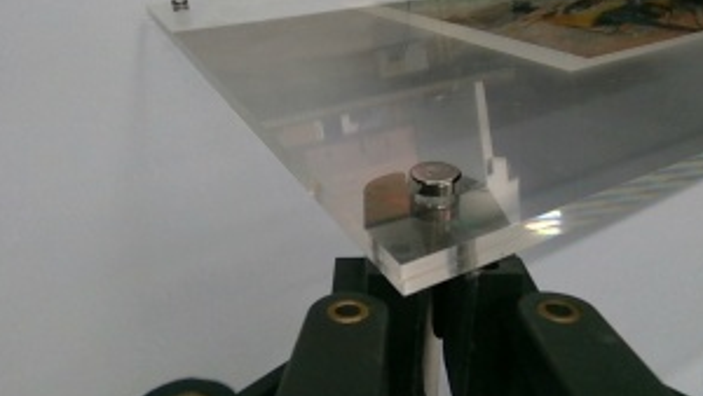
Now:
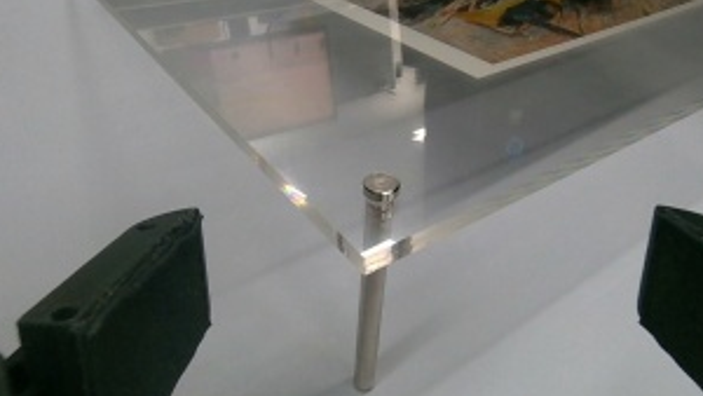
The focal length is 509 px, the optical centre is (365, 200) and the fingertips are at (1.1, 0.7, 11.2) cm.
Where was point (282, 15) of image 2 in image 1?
[344, 31]
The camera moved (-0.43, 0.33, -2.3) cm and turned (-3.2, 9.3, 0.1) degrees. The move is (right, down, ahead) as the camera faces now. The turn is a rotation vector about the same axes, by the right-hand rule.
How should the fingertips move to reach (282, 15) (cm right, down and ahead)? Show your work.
Match in image 1: (344, 31)
Lens distortion: small
Without the rotation = (344, 31) rotated by (3.2, -9.3, -0.1) degrees = (258, -5)
Disparity in x = 258 - 282 = -24 px
Pixels from centre = 258 - 365 = -107 px
Depth = (focal length * move right - pixels from centre * move ahead) / disparity = (509 * (-0.43) - (-107) * (-2.3)) / (-24) = (-218.87 - 246.1) / (-24) = -464.97 / (-24) = 19.4 cm
Right of the camera = (x - centre x) * depth / focal length = (282 - 365) * 19.4 / 509 = -3.2 cm
Down from the camera = (y - centre y) * depth / focal length = (15 - 200) * 19.4 / 509 = -7.1 cm
Offset = (right, down, depth) - fingertips = (-3.2, -7.1, 19.4) - (1.1, 0.7, 11.2) = (-4.3, -7.8, 8.2) cm
Between the fingers? no
